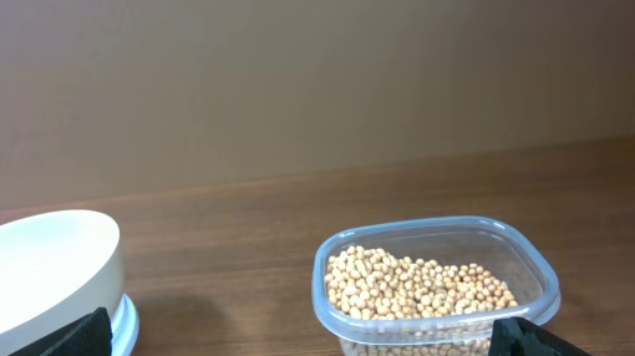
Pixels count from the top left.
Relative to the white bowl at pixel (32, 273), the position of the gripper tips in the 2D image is lower.
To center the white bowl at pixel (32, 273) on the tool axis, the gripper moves 25.4 cm left and 15.4 cm down.
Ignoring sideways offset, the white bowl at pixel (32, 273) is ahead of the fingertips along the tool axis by 22.9 cm.
